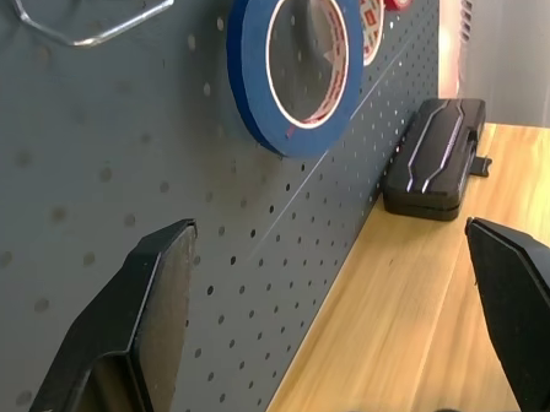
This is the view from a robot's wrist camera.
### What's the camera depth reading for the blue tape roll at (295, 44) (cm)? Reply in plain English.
The blue tape roll at (295, 44) sits about 33.3 cm away.

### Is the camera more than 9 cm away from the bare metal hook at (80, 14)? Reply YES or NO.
YES

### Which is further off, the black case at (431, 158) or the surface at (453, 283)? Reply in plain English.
My answer is the black case at (431, 158).

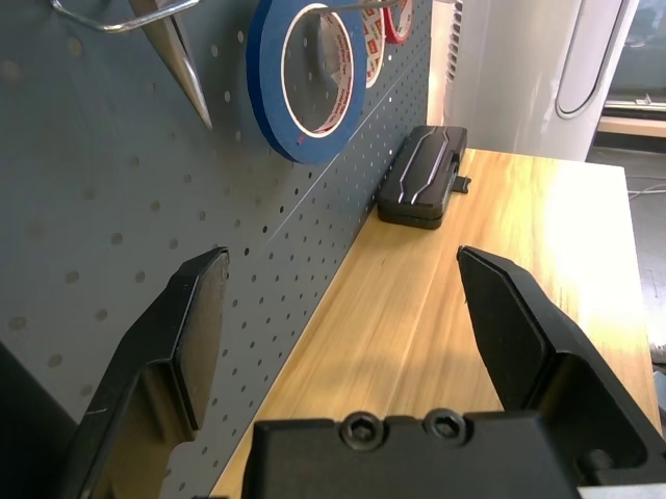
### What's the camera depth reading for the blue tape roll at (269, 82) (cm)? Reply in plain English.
The blue tape roll at (269, 82) sits about 23.2 cm away.

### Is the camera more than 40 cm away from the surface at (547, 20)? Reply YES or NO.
YES

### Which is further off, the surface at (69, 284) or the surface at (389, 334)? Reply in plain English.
My answer is the surface at (389, 334).

